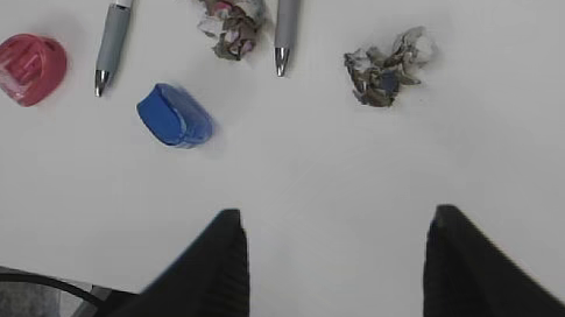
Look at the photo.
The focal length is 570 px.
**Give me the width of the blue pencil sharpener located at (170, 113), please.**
My estimate is 3.9 centimetres.

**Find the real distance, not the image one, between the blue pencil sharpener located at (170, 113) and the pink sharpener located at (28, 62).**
Roughly 10.6 centimetres.

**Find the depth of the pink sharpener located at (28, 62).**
Roughly 34.4 centimetres.

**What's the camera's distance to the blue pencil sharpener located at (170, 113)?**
Roughly 30.7 centimetres.

